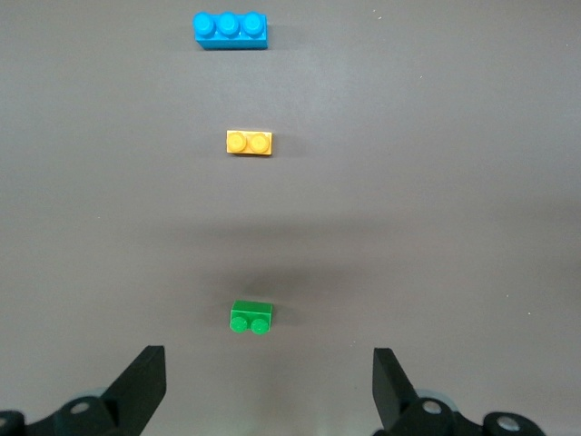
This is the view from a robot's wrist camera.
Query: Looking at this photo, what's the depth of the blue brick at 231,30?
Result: approx. 17.7 inches
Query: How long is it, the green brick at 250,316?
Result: approx. 2.5 inches
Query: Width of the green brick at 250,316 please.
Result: approx. 1.8 inches
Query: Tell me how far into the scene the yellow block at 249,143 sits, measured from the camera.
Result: approx. 19.3 inches
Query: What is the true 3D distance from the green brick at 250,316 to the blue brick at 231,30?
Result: approx. 15.9 inches
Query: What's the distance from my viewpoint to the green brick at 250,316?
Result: approx. 21.4 inches
